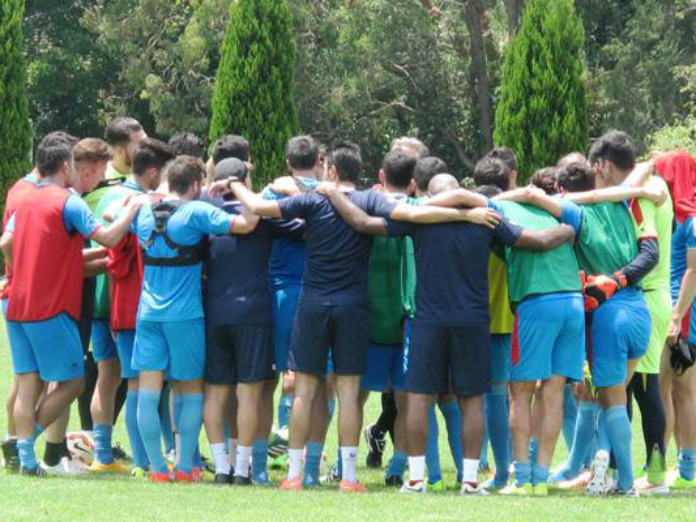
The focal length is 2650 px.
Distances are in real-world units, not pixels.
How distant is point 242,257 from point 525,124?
44.2 metres

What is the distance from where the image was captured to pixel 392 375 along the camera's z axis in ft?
61.3

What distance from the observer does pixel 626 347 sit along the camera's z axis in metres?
17.3

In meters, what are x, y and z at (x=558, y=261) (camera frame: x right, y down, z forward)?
(1.37, 0.00, 17.20)

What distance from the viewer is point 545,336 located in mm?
17012

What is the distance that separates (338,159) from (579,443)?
2648mm

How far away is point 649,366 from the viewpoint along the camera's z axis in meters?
17.7

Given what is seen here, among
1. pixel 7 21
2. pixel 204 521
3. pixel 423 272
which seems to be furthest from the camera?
pixel 7 21

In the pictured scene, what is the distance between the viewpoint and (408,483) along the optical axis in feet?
56.4

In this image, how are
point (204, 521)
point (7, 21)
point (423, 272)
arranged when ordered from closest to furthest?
point (204, 521) < point (423, 272) < point (7, 21)

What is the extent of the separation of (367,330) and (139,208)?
5.75 feet

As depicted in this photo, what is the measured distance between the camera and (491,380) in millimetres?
17810

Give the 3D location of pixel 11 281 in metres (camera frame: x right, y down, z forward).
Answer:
(-2.30, 0.14, 18.10)

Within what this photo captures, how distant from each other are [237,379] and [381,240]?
141 cm

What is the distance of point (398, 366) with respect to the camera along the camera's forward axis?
60.9 ft

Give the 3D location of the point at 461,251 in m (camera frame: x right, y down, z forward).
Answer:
(0.72, -0.06, 16.87)

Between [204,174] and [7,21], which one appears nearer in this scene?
[204,174]

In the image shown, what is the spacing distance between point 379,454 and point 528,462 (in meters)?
4.02

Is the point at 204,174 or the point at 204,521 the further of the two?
the point at 204,174

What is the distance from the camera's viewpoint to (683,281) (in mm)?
18900

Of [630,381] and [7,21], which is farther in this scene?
[7,21]

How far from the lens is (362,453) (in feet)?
72.8

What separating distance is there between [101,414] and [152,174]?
1808 millimetres
